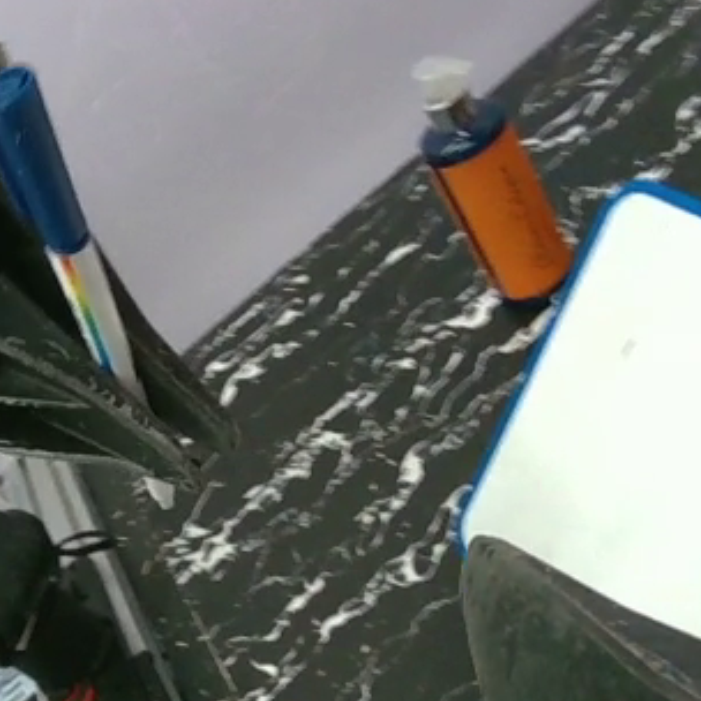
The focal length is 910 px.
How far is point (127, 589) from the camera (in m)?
0.683
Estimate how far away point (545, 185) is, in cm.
69.5
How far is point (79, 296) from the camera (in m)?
0.217
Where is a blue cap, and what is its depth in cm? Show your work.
Pixel: (8, 107)
Endpoints: (1, 173), (60, 152)
Size in pixels = √((60 − 1)² + (173 − 152)²) = 63 px
Actual size ≈ 1.3 cm
Depth = focal length × actual size / size in pixels = 910 × 1.3 / 63 = 18.8 cm
